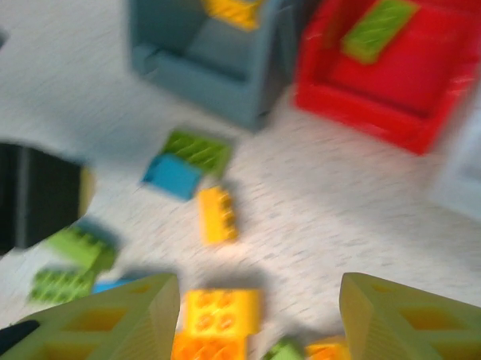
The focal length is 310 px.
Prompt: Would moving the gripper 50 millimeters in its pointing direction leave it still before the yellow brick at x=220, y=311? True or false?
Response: True.

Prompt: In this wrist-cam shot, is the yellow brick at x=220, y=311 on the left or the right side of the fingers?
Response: Left.

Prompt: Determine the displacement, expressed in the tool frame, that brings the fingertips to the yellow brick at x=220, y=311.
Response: 27 millimeters to the left / 124 millimeters down / 94 millimeters forward.

